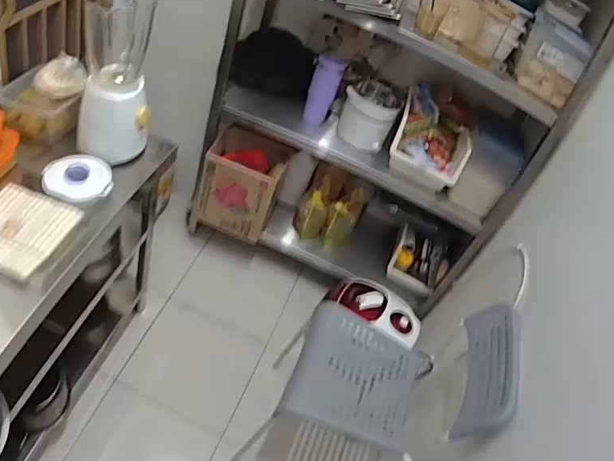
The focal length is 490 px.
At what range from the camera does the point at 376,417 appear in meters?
1.20

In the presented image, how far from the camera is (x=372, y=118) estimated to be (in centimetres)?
156.0

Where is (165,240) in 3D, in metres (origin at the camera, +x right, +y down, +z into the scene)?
(-0.558, 0.037, 1.898)

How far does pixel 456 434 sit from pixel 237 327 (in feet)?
3.09

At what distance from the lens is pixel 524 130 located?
1578 millimetres

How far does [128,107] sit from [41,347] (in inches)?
23.20

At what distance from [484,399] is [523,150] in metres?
0.84

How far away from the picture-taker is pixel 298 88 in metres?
2.34

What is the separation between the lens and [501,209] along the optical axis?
1535 mm

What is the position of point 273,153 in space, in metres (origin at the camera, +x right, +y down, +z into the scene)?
(-0.114, -0.278, 1.767)

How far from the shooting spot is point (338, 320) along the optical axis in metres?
1.38

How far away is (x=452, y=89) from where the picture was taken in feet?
5.09

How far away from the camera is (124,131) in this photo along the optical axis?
1.03 meters

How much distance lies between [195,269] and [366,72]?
0.99 meters

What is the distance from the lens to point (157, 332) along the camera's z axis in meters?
1.62

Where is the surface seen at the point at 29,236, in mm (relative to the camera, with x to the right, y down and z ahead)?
(-523, -3, 831)
